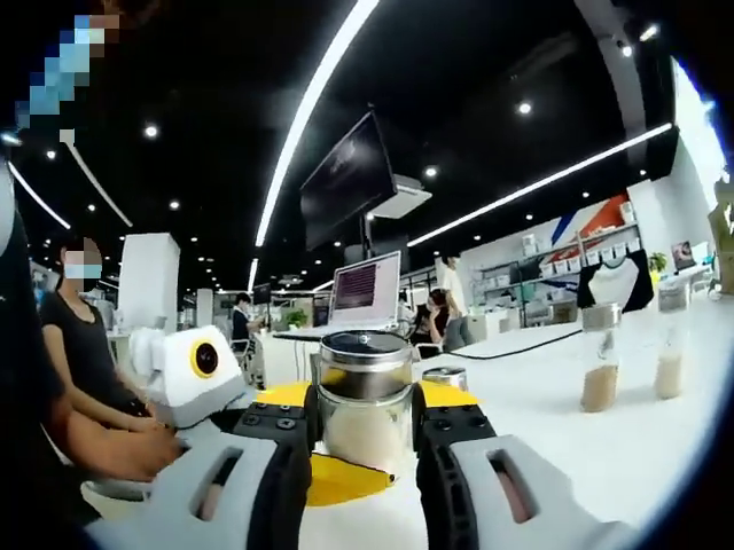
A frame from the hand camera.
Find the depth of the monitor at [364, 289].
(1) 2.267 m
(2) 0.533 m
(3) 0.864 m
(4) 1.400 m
3
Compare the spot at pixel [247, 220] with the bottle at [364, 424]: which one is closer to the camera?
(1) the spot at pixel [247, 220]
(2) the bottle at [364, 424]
2
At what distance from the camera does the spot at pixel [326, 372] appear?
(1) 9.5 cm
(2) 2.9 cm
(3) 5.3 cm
1
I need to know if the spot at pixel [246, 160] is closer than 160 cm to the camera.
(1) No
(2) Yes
1
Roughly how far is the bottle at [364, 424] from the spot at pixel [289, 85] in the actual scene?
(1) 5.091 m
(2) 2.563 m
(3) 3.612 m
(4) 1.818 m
2
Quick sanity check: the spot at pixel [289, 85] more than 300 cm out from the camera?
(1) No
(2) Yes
1
